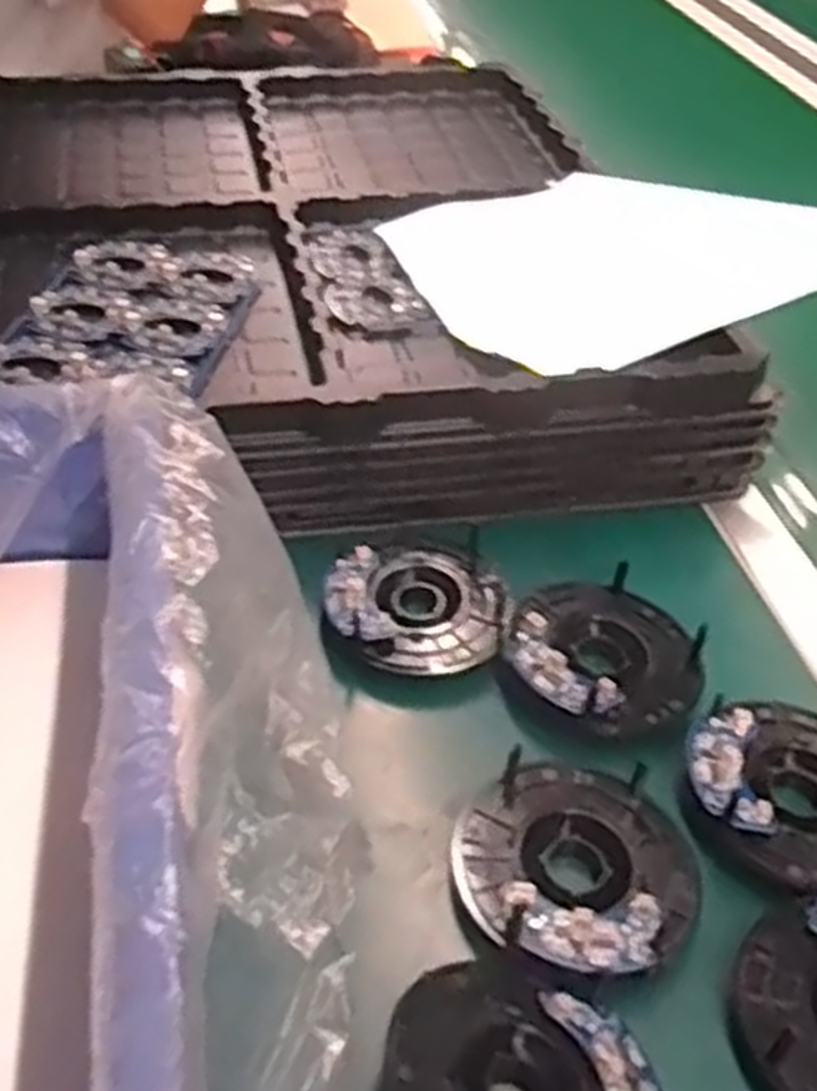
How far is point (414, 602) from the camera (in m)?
0.581
